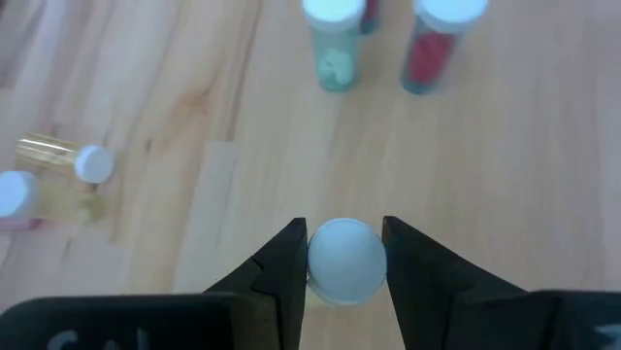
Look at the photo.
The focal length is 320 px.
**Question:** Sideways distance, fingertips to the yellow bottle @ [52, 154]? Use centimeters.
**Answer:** Left: 21.6 cm.

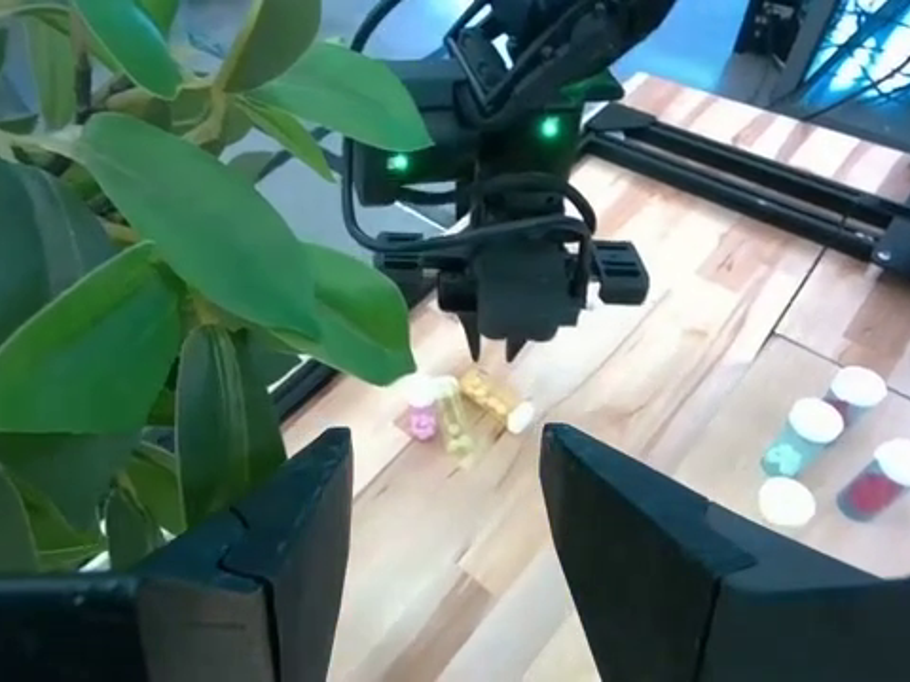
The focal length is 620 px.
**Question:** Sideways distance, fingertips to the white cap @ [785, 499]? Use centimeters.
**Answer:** Right: 21.1 cm.

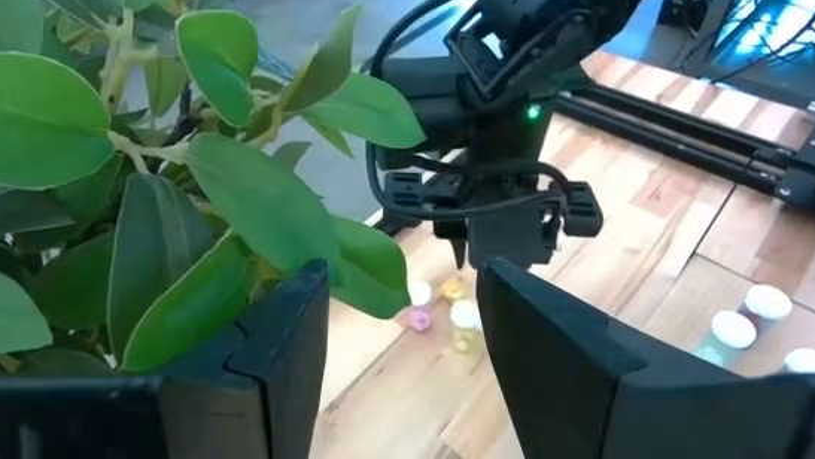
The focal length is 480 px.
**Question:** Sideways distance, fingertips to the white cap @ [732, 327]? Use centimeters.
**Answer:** Right: 26.9 cm.

